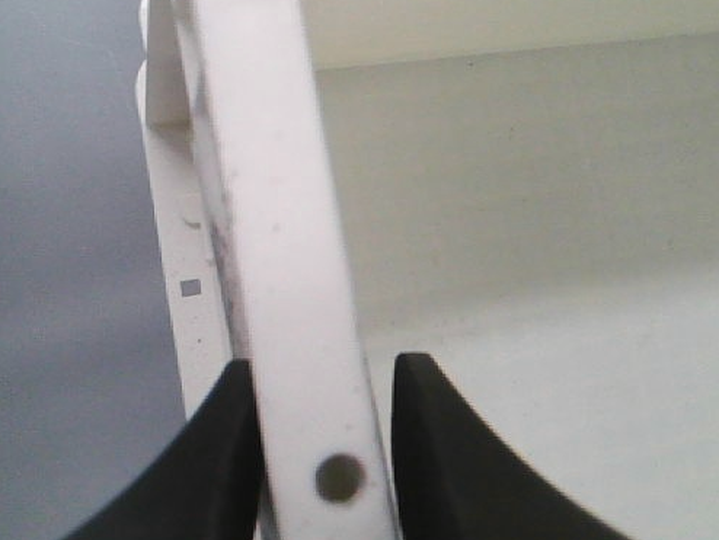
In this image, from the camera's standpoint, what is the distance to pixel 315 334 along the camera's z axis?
0.091m

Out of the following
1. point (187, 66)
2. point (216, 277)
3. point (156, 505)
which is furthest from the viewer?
point (216, 277)

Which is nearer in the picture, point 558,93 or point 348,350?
point 348,350

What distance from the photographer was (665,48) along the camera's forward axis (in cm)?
37.7

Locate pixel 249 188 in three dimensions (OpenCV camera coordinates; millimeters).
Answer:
(-14, -11, 91)

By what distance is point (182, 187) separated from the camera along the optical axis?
33.5 centimetres

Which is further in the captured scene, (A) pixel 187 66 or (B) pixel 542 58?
(B) pixel 542 58

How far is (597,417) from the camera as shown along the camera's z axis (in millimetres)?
332

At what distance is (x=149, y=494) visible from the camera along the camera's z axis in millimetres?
78

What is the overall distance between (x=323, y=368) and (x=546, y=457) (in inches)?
10.18

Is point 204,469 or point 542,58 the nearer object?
point 204,469

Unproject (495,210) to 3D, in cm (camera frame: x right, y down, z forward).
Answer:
(6.4, -2.8, 33.9)

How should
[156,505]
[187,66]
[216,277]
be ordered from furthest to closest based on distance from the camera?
[216,277], [187,66], [156,505]

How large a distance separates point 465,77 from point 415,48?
35mm

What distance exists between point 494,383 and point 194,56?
253 mm

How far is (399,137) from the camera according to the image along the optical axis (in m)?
0.334

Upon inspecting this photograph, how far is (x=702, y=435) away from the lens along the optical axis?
1.129ft

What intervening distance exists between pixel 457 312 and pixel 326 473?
24.2 centimetres

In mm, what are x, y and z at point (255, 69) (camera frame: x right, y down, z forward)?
(-14, -27, 94)

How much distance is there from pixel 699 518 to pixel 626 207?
0.145 metres

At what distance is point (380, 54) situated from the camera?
32.2cm

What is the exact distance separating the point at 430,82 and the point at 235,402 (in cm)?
27.1

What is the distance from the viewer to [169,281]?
338 mm
